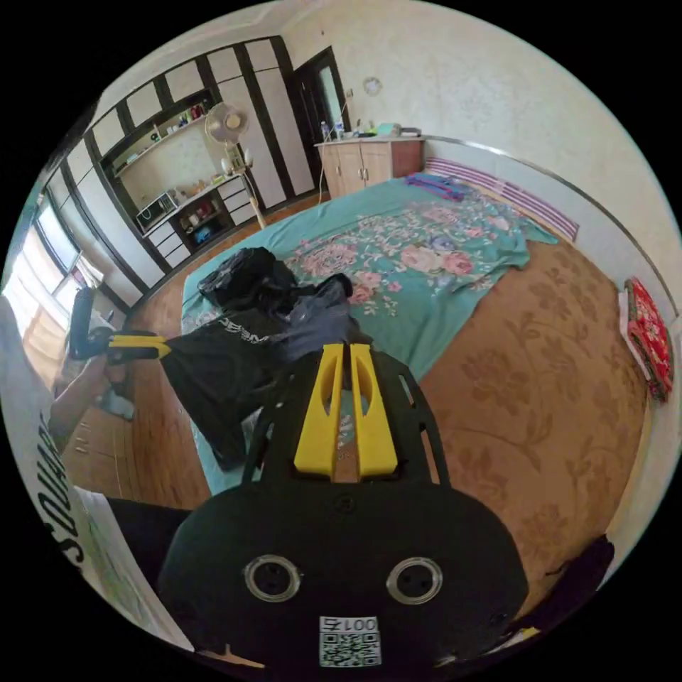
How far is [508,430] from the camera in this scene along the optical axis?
13.68 inches

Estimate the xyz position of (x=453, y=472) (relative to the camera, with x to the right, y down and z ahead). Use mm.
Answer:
(229, 257, 329)

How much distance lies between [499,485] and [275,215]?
146.92 inches

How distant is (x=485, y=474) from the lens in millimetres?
311

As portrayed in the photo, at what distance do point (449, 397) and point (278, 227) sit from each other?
46.67 inches

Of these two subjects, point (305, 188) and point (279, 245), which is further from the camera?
point (305, 188)

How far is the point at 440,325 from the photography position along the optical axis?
505mm

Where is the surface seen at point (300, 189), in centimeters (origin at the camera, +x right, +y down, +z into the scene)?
(-70.7, -266.5, 268.9)

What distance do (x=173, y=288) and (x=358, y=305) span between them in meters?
3.300

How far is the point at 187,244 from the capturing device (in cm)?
234.5

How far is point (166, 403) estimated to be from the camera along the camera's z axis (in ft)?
4.124

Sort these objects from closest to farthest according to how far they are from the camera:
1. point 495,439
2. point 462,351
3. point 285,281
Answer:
point 495,439, point 462,351, point 285,281

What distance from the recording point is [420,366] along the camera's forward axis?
0.466m

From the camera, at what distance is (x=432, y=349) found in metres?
0.480

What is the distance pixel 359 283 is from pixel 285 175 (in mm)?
3208

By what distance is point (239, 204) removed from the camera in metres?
2.386

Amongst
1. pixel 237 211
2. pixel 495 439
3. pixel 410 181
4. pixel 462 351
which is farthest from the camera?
pixel 237 211

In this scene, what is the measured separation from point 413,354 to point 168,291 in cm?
364.3

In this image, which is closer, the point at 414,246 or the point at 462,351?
the point at 462,351

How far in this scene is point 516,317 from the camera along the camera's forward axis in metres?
0.484

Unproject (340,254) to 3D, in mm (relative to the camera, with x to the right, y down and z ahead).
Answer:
(-10, -372, 745)

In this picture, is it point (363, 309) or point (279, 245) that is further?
point (279, 245)

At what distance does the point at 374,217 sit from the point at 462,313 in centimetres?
70.4
